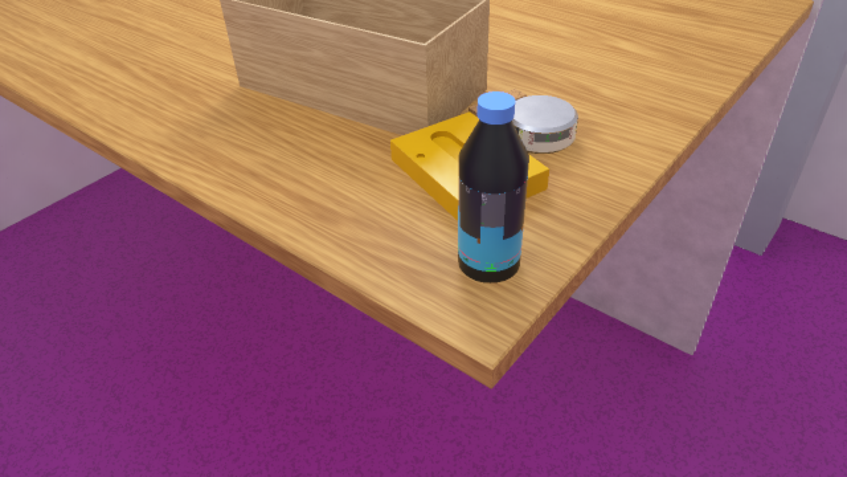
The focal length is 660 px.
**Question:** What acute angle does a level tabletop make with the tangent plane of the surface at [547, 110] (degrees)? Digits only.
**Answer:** 0

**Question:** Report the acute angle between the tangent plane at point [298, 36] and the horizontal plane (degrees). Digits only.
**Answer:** 90

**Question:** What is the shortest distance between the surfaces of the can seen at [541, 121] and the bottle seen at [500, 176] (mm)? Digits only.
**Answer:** 163

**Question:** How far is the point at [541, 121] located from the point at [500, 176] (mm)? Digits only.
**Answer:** 255

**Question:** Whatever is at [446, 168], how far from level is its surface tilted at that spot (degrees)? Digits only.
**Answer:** 0

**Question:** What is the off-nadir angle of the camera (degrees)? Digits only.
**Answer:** 49

